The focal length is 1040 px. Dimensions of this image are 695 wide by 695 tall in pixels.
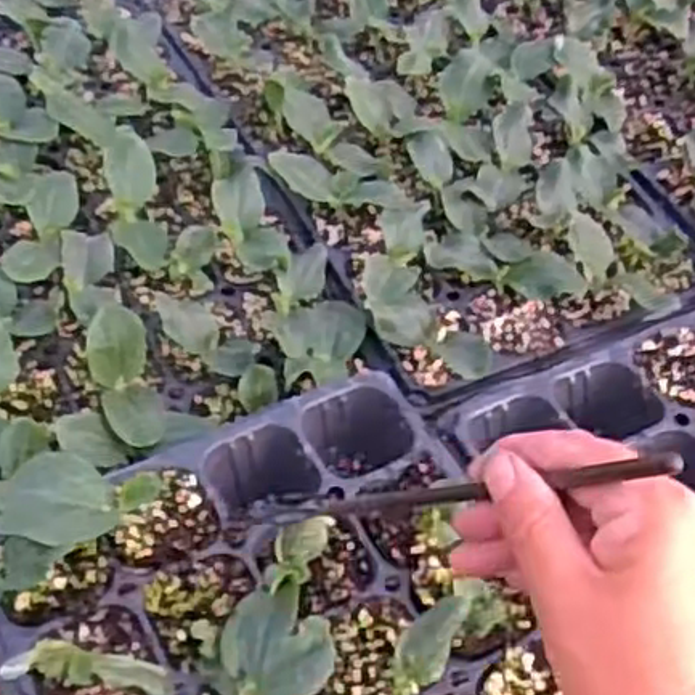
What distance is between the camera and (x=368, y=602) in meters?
0.51

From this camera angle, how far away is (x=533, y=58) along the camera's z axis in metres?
0.83

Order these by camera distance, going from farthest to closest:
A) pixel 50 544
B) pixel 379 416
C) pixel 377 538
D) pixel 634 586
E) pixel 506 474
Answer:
pixel 379 416
pixel 377 538
pixel 50 544
pixel 506 474
pixel 634 586

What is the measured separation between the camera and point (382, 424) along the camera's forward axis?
616 mm

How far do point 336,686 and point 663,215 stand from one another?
43.6 centimetres

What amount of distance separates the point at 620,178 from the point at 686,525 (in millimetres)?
509

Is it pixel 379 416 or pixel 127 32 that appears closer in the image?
pixel 379 416

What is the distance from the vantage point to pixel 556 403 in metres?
0.60

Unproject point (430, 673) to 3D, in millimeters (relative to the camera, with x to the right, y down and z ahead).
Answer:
(38, 147, 462)

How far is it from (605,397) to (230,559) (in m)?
0.25

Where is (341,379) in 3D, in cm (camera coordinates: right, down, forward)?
(-0.4, 1.9, 60.0)

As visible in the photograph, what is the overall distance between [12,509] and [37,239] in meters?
0.24

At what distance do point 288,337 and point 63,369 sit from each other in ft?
0.46

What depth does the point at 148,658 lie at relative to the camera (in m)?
0.49

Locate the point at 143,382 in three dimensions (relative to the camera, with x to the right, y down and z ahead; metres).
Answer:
(-0.126, 0.022, 0.644)

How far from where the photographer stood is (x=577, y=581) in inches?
11.66

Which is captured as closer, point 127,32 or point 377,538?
point 377,538

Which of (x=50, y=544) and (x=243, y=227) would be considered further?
(x=243, y=227)

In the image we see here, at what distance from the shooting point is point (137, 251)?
27.06 inches

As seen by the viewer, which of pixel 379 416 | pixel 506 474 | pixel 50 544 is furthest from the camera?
pixel 379 416

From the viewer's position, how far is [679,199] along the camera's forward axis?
2.515 feet

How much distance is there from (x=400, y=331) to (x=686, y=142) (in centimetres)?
29.2

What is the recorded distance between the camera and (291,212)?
2.401ft
